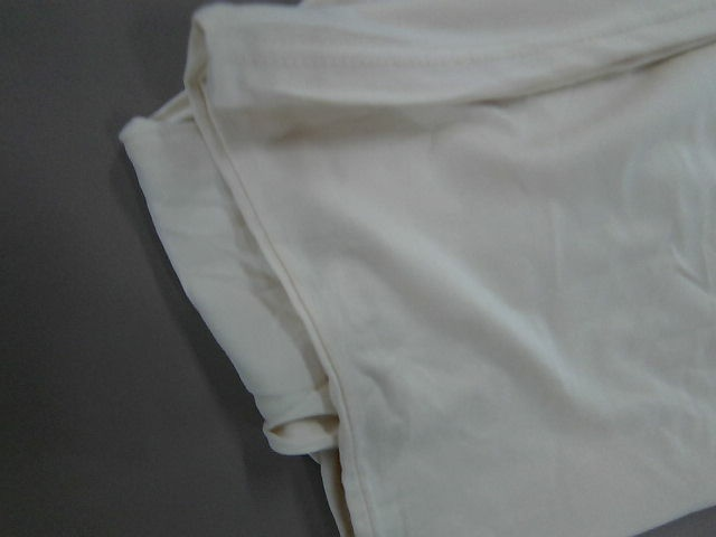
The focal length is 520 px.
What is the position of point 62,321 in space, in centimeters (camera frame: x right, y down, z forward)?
(-11.4, 2.0, 19.9)

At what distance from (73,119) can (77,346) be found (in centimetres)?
8.8

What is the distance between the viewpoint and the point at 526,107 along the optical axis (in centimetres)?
22.5

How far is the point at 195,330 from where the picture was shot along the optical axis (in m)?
0.206

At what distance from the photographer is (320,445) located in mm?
202

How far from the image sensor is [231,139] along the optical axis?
0.199 meters

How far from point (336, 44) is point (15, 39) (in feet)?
0.403

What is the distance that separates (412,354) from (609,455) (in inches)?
4.13

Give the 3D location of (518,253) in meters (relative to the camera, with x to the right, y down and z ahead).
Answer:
(0.070, -0.008, 0.226)

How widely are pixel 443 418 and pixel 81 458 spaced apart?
145 mm

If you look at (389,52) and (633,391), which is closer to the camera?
(389,52)

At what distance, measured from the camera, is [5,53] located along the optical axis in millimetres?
196

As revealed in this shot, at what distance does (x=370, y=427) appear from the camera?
21.4cm

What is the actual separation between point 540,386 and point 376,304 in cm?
8.3

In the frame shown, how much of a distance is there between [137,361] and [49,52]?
0.124 meters

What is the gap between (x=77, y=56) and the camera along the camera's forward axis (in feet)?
0.657

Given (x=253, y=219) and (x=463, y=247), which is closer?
(x=253, y=219)

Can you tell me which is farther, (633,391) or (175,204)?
(633,391)

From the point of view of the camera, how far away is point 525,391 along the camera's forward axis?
0.747 ft

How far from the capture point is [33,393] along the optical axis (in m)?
0.197

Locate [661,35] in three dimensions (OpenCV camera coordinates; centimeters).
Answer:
(13.8, -10.7, 23.5)
